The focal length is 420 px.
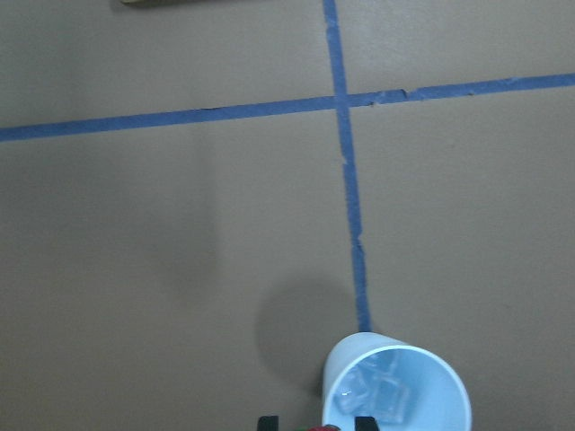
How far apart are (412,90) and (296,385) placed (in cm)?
23.3

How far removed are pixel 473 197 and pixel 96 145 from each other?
10.98 inches

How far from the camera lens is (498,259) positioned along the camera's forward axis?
1.011 feet

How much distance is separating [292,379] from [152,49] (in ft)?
0.856

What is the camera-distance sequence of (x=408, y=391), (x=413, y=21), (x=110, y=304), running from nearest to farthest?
(x=408, y=391) < (x=110, y=304) < (x=413, y=21)

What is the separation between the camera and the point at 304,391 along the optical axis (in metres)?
0.297

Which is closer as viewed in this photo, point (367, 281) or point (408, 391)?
point (408, 391)

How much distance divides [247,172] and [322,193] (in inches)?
2.26

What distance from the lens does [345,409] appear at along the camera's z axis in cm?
28.1

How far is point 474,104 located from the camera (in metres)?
0.315

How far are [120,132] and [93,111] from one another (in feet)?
0.081

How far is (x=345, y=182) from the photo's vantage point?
1.010 feet

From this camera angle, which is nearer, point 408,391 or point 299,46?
point 408,391

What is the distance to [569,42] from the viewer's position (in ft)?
1.052

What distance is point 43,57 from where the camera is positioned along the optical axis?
0.305 m

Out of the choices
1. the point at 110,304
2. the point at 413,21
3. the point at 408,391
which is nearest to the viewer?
the point at 408,391

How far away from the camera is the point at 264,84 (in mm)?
310

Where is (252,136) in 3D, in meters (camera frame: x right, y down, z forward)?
(-0.026, -0.060, 0.308)

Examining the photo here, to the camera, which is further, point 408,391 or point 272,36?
point 272,36

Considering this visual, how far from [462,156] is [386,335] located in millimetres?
144

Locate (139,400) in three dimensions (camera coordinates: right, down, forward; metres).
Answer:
(-0.104, 0.129, 0.293)

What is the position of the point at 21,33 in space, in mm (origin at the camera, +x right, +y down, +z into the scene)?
(-197, -136, 306)

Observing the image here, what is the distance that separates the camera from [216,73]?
309mm
